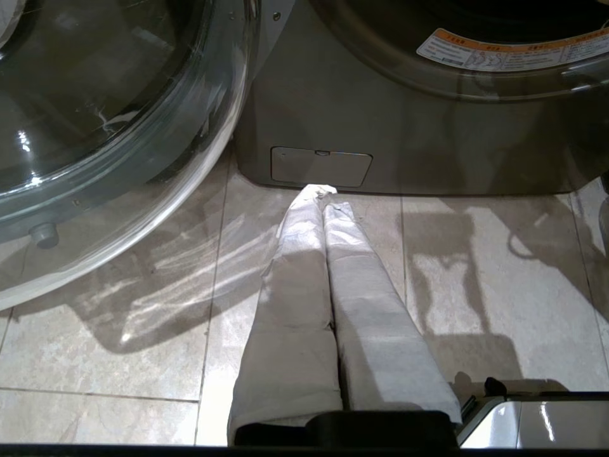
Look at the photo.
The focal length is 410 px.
### Can you tell how much farther the camera is from the surface at <139, 258> than from the surface at <318, 89>?
A: 19 cm
B: 13 cm
A

### For the surface at <425, 107> and the surface at <444, 308>, whose distance to the camera is larger?
A: the surface at <425, 107>
B: the surface at <444, 308>
B

### what depth is the surface at <417, 73> at
A: 36 cm
B: 51 cm
B

### the depth at the surface at <451, 372>?
A: 38 cm
B: 214 cm
C: 67 cm
D: 120 cm
C

### how far away is the surface at <108, 405> from the camera in this shot
A: 39 cm
B: 61 cm
B

